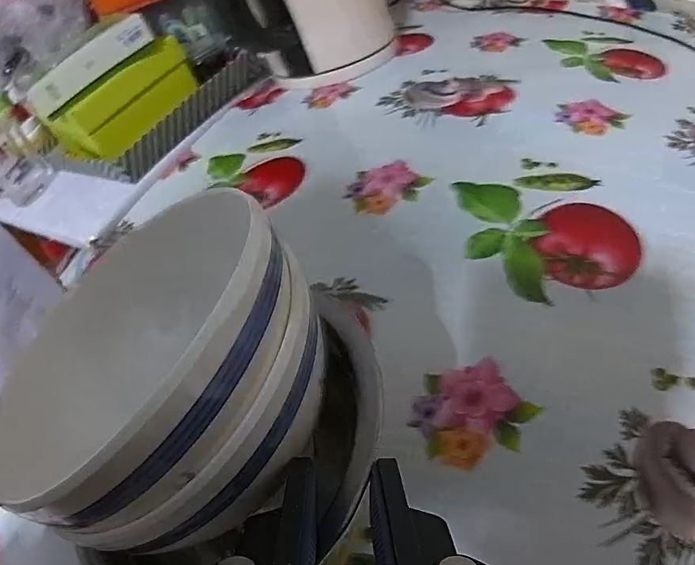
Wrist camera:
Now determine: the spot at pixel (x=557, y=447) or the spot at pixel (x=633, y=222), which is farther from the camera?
The spot at pixel (x=633, y=222).
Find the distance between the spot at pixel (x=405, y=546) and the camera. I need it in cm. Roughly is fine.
8 centimeters.
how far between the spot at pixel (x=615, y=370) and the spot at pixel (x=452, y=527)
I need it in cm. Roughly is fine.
11 centimeters.
